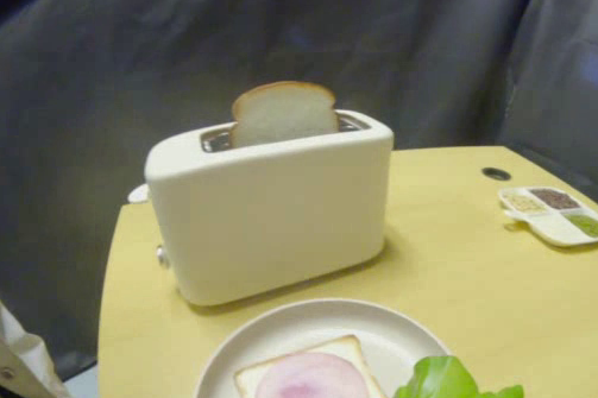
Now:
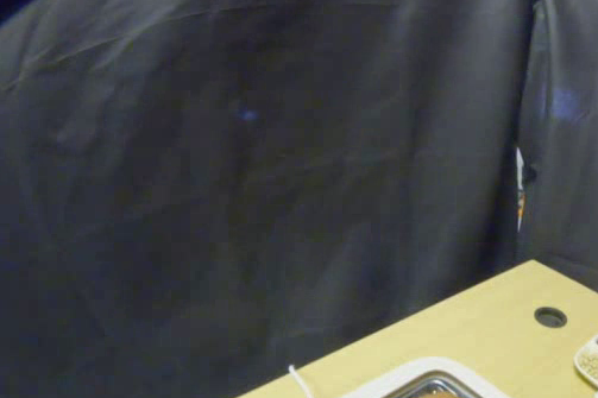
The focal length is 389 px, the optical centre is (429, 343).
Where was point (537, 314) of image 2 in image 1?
[485, 170]
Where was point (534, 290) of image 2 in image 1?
[490, 159]
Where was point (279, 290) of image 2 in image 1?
hidden
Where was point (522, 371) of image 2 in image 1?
[447, 200]
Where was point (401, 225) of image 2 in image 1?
[392, 106]
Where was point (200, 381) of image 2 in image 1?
hidden
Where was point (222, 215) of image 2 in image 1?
[246, 78]
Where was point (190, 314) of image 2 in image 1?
hidden
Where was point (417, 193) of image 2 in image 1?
[411, 83]
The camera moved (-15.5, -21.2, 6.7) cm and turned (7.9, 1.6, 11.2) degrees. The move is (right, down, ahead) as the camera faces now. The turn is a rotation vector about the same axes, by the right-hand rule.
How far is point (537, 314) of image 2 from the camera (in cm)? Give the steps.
In image 1: (485, 170)
Lens distortion: too large to triangulate
Depth by eye ~ 61.6 cm
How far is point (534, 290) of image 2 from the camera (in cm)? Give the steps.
In image 1: (490, 159)
Lens distortion: too large to triangulate
Depth by eye ~ 67.3 cm
